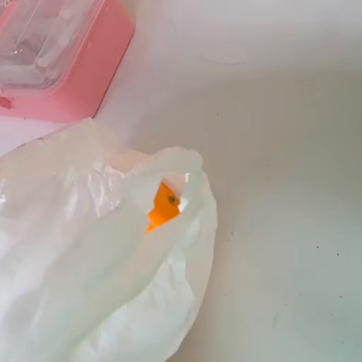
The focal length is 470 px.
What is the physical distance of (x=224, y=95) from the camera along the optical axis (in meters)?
0.472

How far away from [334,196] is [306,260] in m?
0.048

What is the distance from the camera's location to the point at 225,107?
465 mm

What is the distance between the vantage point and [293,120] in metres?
0.432

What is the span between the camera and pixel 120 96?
0.527m

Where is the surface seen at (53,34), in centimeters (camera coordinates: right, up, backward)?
(-12.9, 14.3, -47.5)

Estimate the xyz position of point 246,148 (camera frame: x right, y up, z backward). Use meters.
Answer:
(0.048, 0.026, -0.436)

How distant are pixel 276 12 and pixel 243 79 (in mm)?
72

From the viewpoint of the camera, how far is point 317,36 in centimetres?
46.3

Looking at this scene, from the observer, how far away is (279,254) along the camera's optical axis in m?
0.384

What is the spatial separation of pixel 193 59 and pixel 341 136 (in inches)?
6.42

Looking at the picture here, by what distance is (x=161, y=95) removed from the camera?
1.649 feet

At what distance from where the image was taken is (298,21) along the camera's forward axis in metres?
0.479

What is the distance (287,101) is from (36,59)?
0.759 feet

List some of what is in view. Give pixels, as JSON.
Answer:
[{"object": "clear lid", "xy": [28, 57]}]
